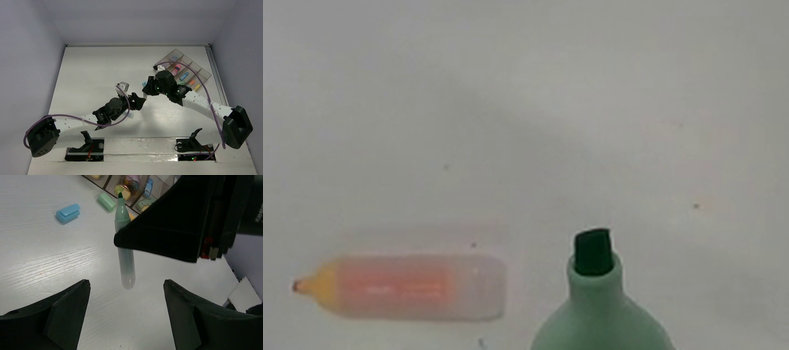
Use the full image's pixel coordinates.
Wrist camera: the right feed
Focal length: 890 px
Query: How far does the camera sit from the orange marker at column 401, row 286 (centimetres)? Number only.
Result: 33.4
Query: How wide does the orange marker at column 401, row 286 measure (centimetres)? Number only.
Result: 2.4
